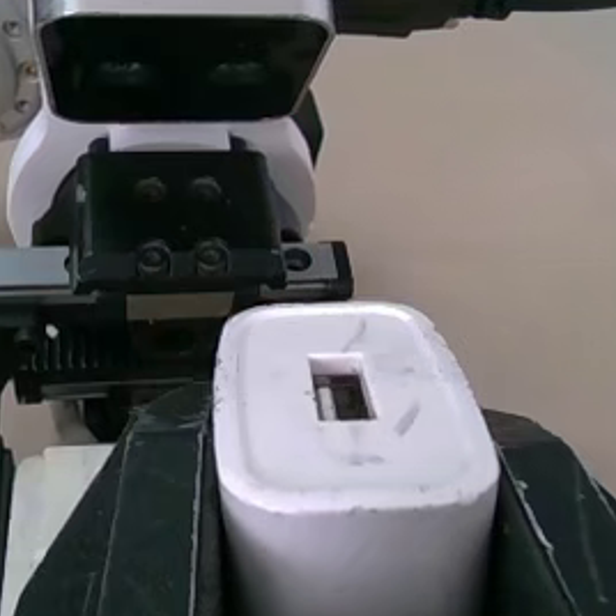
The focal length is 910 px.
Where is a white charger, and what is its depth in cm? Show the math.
Position in the image: (355, 456)
Edges: (235, 583), (483, 580)
Size in the image = √((483 − 235)² + (583 − 580)²) = 248 px
Physical size ≈ 1.9 cm
Depth = focal length × physical size ÷ size in the image = 910 × 1.9 ÷ 248 = 7.0 cm
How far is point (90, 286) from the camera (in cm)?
15.5
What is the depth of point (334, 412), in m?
0.079
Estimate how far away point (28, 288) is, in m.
0.165
